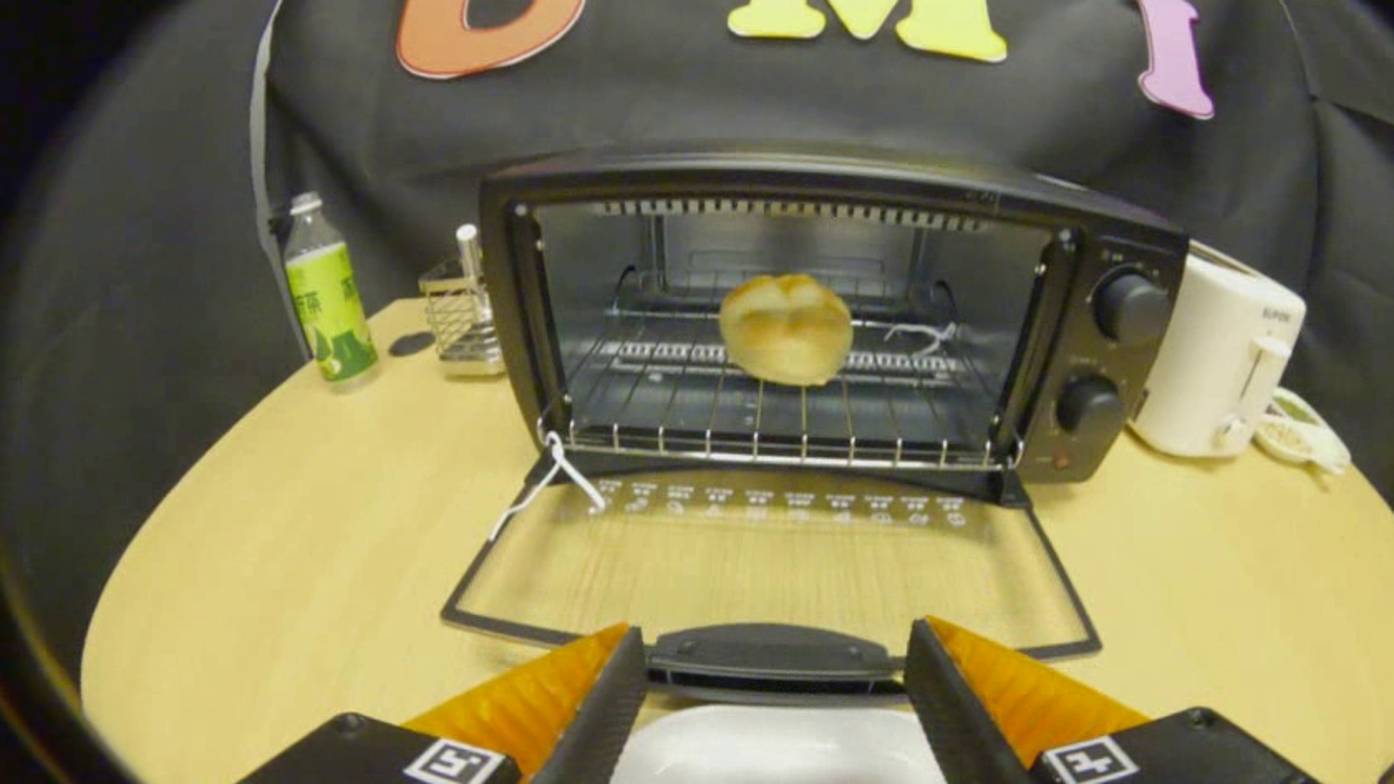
Question: In the real world, how wide is the round golden bun located at (x=781, y=314)?
a. 3.3 cm
b. 6.4 cm
Answer: b. 6.4 cm

Question: Distance of the green-labelled bottle located at (x=332, y=314) from the lens?
a. 23.7 cm
b. 34.6 cm
Answer: b. 34.6 cm

Question: Straight-line distance, the green-labelled bottle located at (x=332, y=314) to the round golden bun located at (x=781, y=314)?
a. 40.2 cm
b. 58.6 cm
c. 27.6 cm
Answer: a. 40.2 cm

Question: Say which is more distant from the camera: the round golden bun located at (x=781, y=314) or the toaster oven located at (x=824, y=496).
a. the toaster oven
b. the round golden bun
Answer: a. the toaster oven

